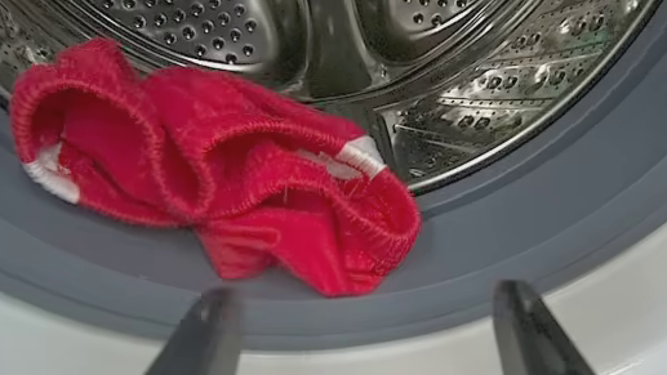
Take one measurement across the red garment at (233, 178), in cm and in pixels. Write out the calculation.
True size ≈ 13.9 cm
Edge pixels: (12, 90), (410, 249)
Size in pixels = sqrt((410 - 12)^2 + (249 - 90)^2) = 429 px
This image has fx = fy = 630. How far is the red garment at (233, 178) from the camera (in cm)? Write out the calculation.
Distance = focal length * true size / size in pixels = 630 * 13.9 / 429 = 20.4 cm
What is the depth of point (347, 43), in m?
0.477
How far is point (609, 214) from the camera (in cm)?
21.4
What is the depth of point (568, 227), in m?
0.217
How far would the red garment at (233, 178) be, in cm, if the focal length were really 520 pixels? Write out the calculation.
Distance = focal length * true size / size in pixels = 520 * 13.9 / 429 = 16.8 cm
